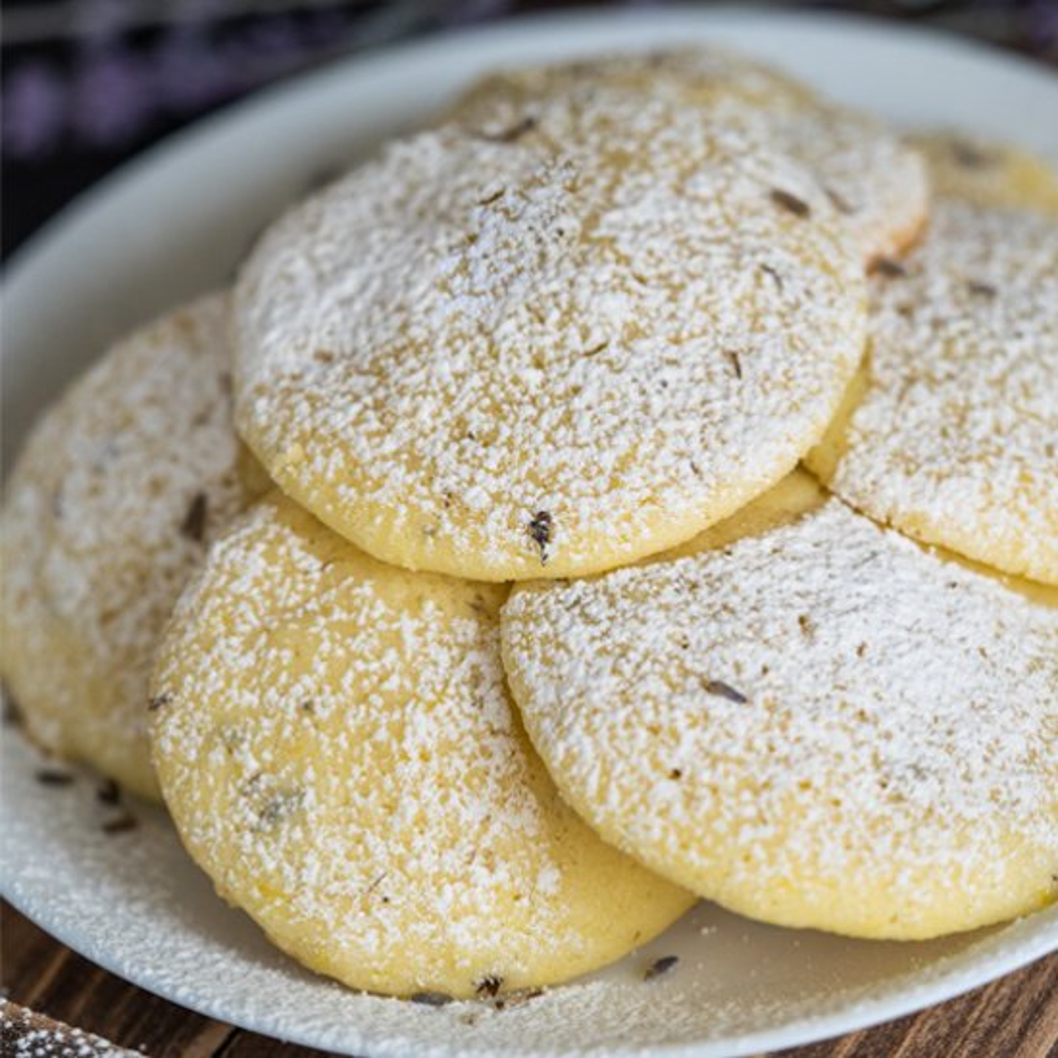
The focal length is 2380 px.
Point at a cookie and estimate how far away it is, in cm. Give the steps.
Location: (547, 339)
Opposite edges: (241, 403), (858, 281)
Apparent size = sqrt((858 - 241)^2 + (403 - 281)^2) = 629 px
Real size ≈ 6.8 cm
Distance = focal length * real size / apparent size = 2380 * 6.8 / 629 = 25.7 cm
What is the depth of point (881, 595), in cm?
24.5
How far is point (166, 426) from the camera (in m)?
0.287
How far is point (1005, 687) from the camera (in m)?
0.244
